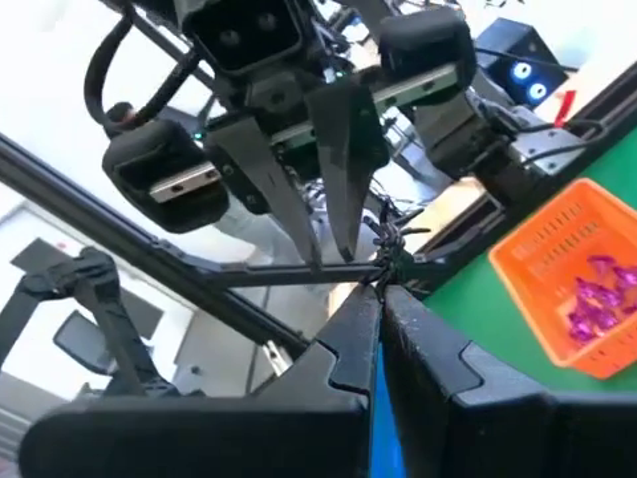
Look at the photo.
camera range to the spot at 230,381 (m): 3.202
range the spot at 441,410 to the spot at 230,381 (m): 3.365
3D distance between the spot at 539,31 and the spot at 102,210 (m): 1.814
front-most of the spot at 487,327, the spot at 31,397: spot at 487,327
